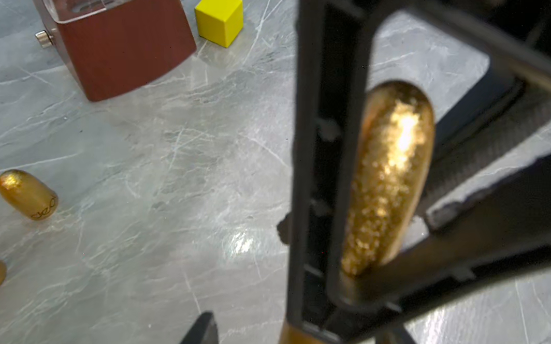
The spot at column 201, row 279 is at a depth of 229 mm.
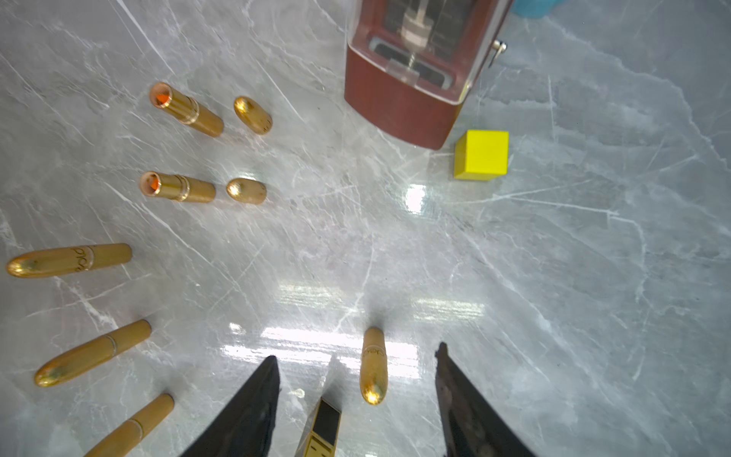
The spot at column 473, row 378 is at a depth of 216 mm.
